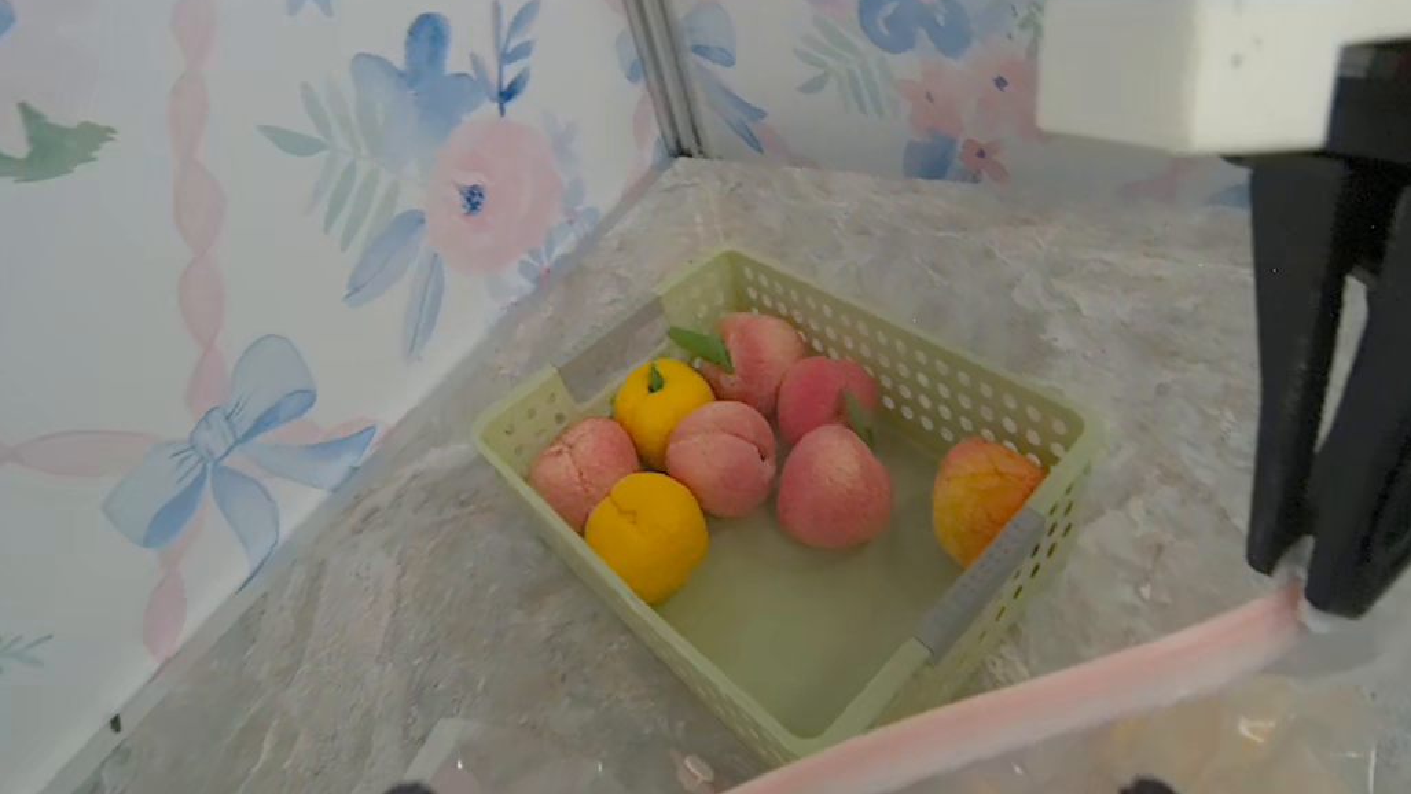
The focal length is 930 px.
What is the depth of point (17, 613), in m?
0.504
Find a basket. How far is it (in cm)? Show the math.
Pixel: (807, 642)
Opposite edges: (637, 634), (935, 339)
Apparent span = √((935 - 637)² + (634 - 339)²) = 419 px
Actual span ≈ 21.6 cm
Depth = focal length · actual span / apparent span = 930 · 21.6 / 419 = 47.9 cm
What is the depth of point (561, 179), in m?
0.826
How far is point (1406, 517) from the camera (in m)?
0.170
